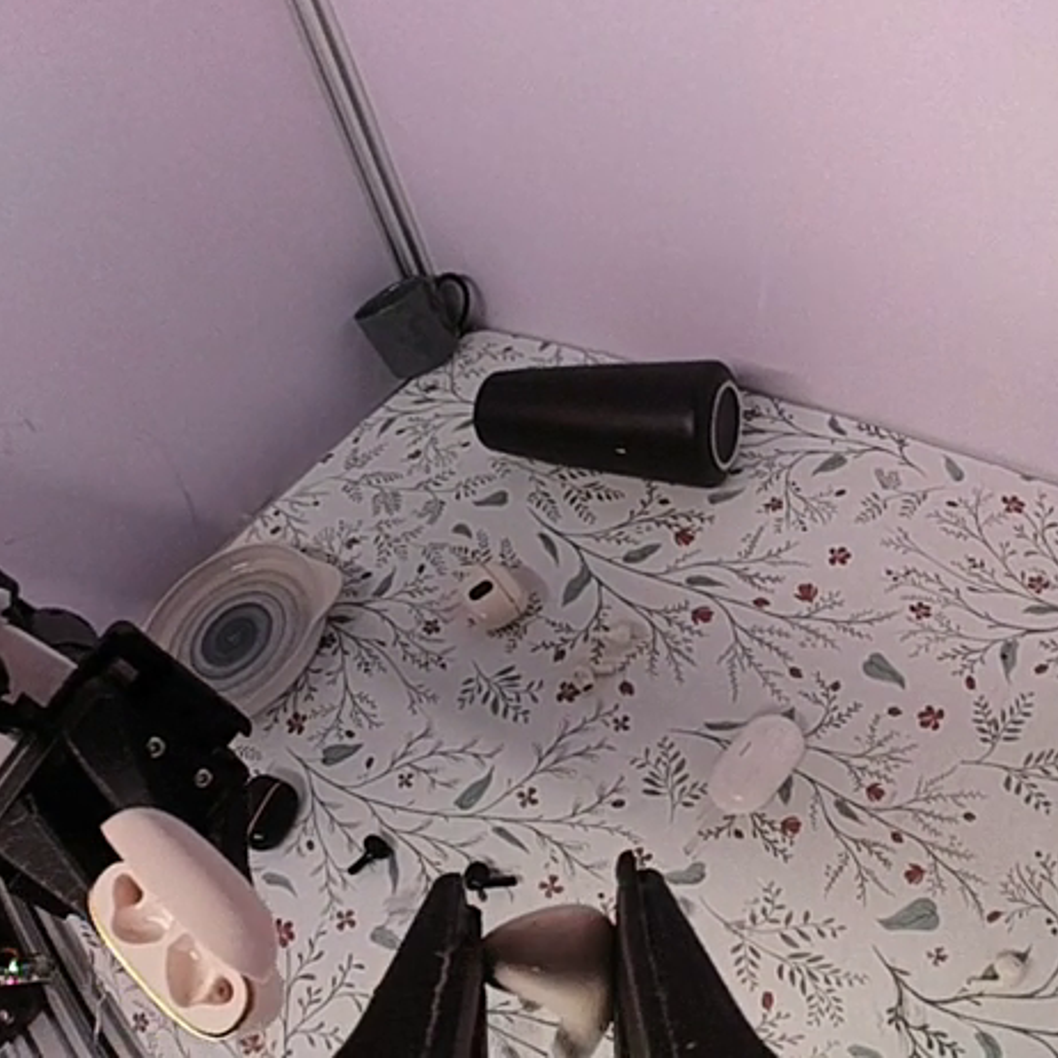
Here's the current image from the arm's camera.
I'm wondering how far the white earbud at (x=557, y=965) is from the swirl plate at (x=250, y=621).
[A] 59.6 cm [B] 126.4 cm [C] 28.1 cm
A

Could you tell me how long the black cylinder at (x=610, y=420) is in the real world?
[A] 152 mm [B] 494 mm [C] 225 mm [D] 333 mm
C

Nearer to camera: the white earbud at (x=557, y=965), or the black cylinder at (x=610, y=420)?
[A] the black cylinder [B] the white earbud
B

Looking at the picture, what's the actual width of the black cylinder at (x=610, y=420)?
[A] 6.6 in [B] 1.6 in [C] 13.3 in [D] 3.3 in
D

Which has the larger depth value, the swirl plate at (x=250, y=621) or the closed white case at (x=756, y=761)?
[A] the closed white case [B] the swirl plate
B

